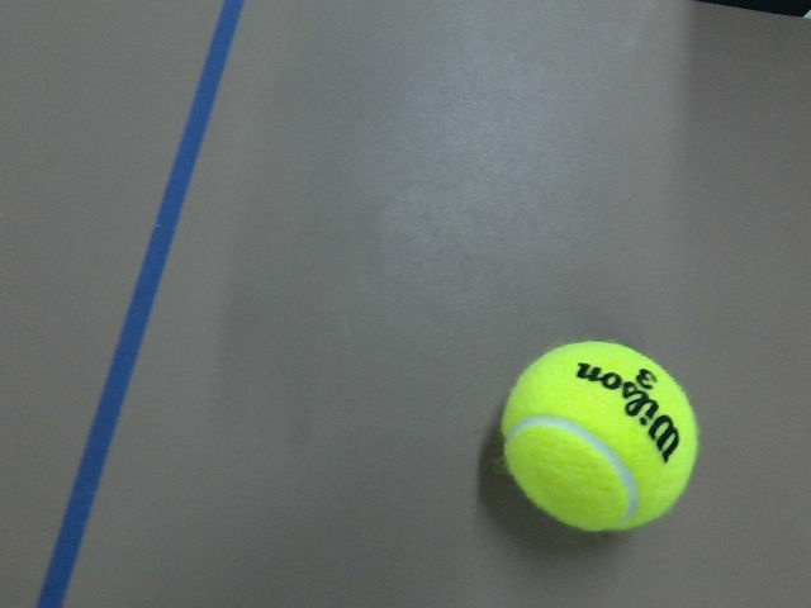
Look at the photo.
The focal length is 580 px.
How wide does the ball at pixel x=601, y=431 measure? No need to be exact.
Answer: 7 cm
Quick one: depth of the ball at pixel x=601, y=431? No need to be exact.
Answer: 19 cm
